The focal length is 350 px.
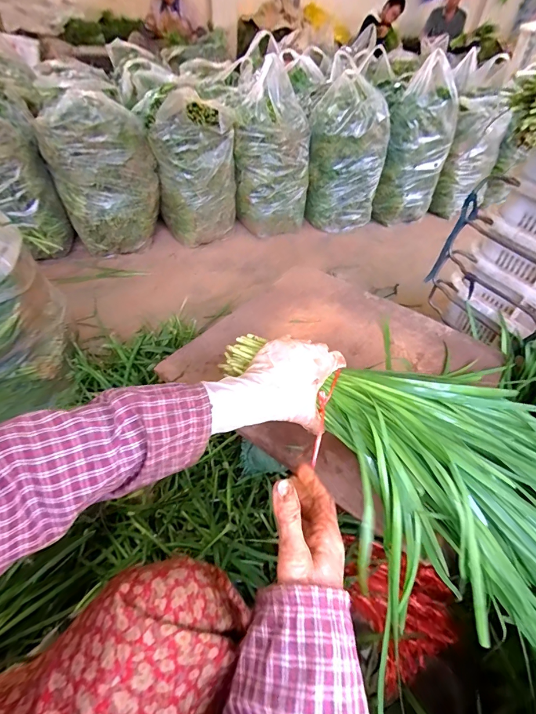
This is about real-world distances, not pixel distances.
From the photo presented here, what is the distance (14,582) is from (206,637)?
46.3 cm

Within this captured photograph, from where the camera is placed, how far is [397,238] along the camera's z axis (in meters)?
1.661

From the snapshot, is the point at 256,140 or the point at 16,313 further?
the point at 256,140

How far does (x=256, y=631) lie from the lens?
24.9 centimetres

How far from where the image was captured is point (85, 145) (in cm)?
112.5

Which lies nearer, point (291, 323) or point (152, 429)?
point (152, 429)

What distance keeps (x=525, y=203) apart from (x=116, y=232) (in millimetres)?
1250

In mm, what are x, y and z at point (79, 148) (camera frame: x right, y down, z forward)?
(-604, -669, 1124)

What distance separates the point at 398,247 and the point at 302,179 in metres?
0.529

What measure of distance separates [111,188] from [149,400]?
1.220 metres

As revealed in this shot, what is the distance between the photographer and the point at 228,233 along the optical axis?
1503 mm

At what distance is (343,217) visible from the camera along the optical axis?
1.586 meters

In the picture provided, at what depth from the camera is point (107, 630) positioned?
26.1cm

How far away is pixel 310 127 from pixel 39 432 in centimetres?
152.3

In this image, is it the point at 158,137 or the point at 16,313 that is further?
the point at 158,137

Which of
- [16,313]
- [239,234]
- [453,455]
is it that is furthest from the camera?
[239,234]

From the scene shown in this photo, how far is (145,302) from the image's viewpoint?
52.54 inches

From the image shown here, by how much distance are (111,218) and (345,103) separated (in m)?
0.973

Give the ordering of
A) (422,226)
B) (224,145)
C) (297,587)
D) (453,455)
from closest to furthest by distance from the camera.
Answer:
(297,587)
(453,455)
(224,145)
(422,226)

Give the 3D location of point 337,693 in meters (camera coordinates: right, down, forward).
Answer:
(0.042, 0.204, 0.213)

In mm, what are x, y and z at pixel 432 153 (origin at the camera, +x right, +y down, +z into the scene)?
(720, -890, 1537)

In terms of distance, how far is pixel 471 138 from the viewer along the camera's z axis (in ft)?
5.220

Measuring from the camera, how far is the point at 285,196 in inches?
58.33
